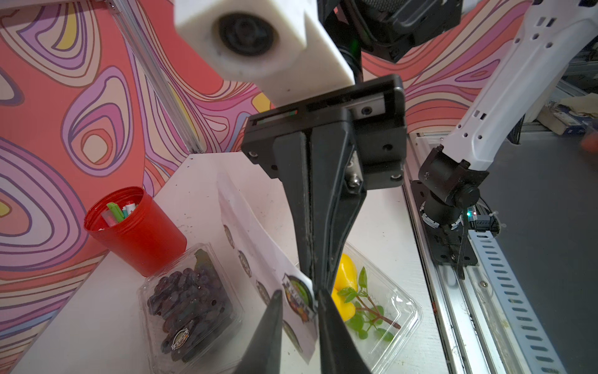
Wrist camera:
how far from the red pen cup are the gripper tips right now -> 42.7 centimetres
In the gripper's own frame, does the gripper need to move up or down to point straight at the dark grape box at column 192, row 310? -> down
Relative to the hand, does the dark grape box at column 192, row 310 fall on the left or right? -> left
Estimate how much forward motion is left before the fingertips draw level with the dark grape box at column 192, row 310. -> 13.9 centimetres
